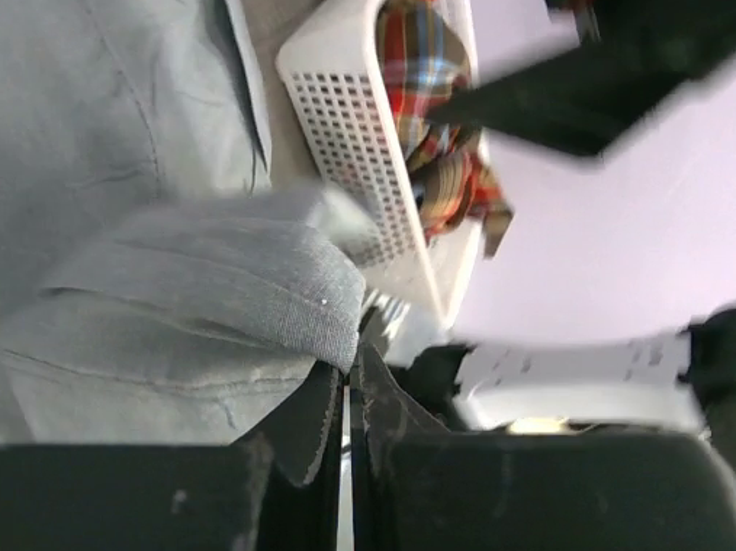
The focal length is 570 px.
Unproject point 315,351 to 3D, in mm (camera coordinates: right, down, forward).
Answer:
(-12, 18, 132)

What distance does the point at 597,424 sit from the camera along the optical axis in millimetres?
467

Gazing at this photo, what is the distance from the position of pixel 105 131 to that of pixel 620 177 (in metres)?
0.575

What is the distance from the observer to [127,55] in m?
0.333

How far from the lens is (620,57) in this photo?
192 millimetres

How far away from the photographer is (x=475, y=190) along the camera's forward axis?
0.688 meters

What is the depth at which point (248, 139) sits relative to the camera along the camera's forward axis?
435 mm

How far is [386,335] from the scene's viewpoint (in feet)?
2.358

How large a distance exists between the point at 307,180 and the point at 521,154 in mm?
319

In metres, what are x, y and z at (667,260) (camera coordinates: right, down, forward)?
(0.378, -0.019, 0.719)

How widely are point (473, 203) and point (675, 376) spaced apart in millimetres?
345

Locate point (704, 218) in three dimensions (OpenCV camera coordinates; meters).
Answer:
(0.396, -0.067, 0.667)

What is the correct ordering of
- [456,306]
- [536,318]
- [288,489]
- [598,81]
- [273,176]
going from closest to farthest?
[288,489]
[598,81]
[273,176]
[456,306]
[536,318]

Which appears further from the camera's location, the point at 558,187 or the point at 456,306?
the point at 558,187

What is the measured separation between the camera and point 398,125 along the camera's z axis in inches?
18.77

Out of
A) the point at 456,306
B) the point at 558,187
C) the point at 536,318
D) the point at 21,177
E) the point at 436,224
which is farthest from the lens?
the point at 536,318

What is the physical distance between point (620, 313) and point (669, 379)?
40.5cm

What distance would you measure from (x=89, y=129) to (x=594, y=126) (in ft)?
0.864

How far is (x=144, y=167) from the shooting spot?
1.160 feet

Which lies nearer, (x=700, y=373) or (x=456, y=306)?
(x=700, y=373)

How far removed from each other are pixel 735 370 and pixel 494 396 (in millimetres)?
186

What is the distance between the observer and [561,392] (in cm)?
46.7

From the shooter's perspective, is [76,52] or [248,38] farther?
[248,38]
